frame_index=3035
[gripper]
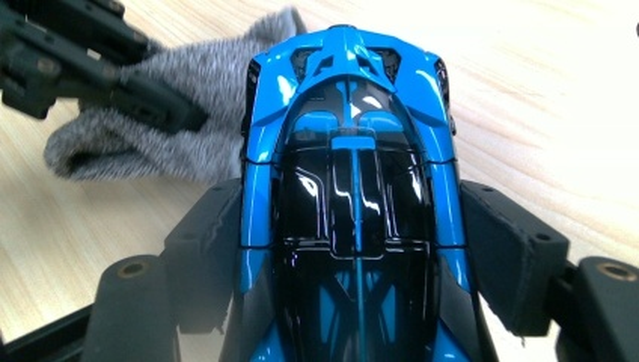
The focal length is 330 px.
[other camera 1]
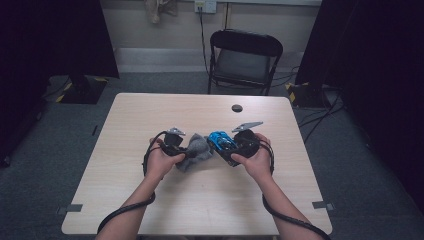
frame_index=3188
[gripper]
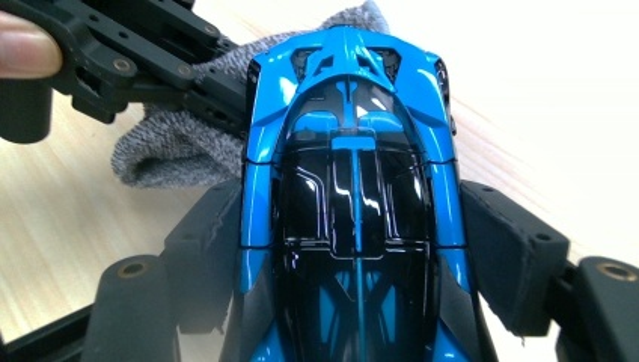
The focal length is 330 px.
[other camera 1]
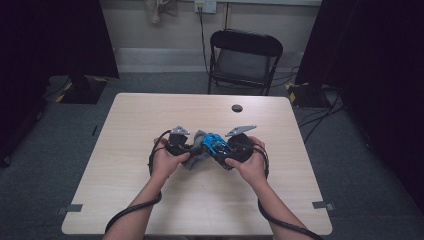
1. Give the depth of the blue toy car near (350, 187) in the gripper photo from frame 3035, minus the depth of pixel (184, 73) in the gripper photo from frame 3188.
-4.6 cm
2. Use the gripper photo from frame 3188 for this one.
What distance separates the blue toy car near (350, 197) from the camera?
about 8.0 cm
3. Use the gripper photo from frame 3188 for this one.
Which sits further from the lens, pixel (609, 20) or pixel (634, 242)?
pixel (609, 20)
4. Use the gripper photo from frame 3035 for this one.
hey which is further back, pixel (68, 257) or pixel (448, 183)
pixel (68, 257)
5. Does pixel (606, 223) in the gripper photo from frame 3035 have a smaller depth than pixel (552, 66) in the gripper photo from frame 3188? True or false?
true
